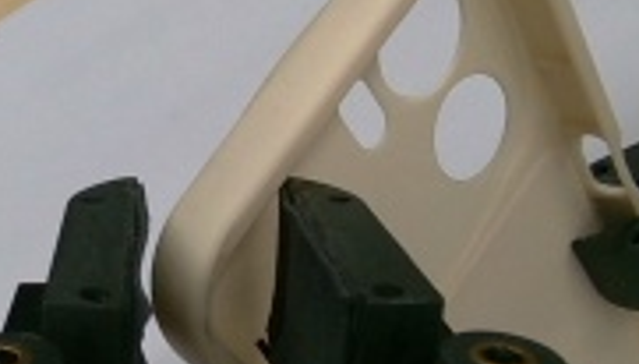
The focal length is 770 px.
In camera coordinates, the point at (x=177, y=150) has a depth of 0.346 m.
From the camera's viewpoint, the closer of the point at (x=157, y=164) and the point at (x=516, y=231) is the point at (x=516, y=231).
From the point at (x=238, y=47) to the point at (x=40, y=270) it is 0.153 m.
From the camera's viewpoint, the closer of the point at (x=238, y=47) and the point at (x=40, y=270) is the point at (x=40, y=270).
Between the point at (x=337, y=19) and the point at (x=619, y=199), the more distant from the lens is the point at (x=619, y=199).
